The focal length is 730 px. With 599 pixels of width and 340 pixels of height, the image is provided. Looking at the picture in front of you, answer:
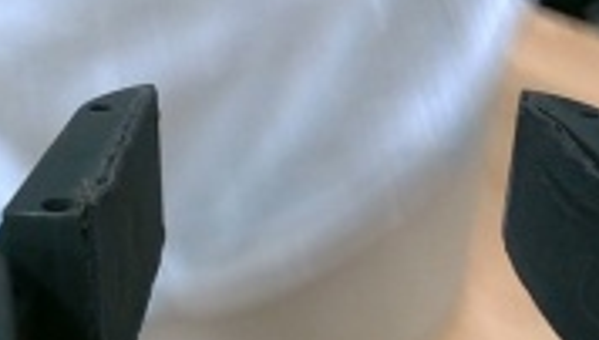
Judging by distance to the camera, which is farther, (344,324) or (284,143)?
(344,324)

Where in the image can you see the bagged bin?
[237, 55]

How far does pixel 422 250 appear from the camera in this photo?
11.23 inches

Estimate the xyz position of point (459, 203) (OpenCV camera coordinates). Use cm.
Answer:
(6.5, 1.3, 30.2)

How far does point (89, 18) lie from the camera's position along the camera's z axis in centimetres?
14.6

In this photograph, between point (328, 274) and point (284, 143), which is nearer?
point (284, 143)

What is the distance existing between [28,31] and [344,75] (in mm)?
69

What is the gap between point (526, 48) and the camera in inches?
20.22

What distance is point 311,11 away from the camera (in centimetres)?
15.4

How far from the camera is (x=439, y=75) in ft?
0.579

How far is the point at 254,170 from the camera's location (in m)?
0.169

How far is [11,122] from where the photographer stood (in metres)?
0.171

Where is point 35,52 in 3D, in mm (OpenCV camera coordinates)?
(-56, -25, 151)

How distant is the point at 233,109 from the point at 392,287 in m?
0.140

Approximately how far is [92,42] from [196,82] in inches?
0.92

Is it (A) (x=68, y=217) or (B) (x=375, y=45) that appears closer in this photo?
(A) (x=68, y=217)

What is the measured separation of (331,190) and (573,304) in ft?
0.307

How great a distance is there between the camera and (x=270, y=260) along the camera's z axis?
0.183 meters
